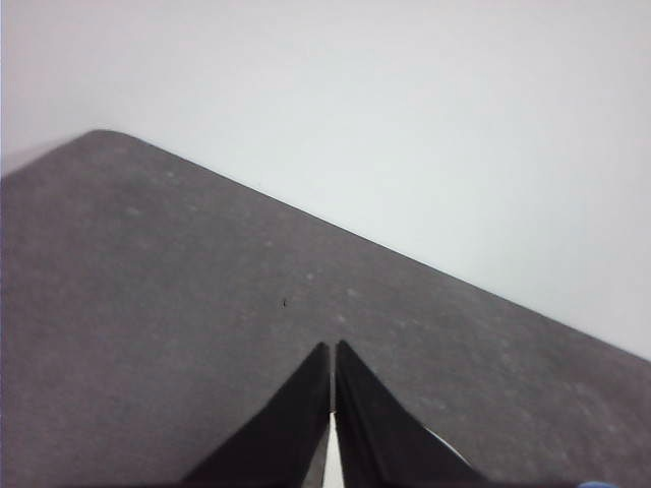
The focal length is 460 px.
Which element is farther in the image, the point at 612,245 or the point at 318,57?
the point at 612,245

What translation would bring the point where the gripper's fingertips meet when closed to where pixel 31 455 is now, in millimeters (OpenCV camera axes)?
(-195, 106, 173)

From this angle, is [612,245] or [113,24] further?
[612,245]

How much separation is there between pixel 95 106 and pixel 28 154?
0.134m

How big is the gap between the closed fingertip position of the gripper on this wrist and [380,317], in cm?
52.2

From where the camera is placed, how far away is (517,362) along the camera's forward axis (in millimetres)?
708

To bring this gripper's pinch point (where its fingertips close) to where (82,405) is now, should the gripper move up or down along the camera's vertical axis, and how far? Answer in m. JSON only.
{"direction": "down", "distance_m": 0.088}

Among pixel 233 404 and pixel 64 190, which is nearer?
pixel 233 404

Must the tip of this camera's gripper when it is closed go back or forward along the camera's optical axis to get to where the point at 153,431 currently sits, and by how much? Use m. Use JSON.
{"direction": "forward", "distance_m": 0.226}

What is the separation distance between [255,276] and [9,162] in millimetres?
461

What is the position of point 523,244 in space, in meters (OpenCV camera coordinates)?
(0.345, 0.000, 0.841)

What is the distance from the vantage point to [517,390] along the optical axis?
63.9 cm

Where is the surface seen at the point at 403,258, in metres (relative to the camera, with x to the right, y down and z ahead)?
(0.128, 0.026, 0.843)

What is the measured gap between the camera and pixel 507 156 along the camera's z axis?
76.2 centimetres

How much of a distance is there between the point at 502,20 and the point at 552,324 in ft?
1.851

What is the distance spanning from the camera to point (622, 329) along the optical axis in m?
0.935

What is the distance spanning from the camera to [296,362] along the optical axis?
484 mm

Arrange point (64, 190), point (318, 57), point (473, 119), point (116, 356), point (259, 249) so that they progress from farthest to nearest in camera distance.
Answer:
1. point (473, 119)
2. point (318, 57)
3. point (259, 249)
4. point (64, 190)
5. point (116, 356)

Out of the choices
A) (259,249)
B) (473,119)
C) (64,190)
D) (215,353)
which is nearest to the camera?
(215,353)

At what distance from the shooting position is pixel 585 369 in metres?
0.797

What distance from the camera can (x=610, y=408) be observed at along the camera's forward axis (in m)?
0.725

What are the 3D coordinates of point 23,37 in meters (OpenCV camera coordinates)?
(-0.445, -0.299, 0.663)

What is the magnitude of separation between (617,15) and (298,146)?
50.7cm

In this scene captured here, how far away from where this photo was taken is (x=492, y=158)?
762mm

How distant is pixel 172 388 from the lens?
1.271 ft

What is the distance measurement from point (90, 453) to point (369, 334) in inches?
13.63

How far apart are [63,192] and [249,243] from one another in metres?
0.230
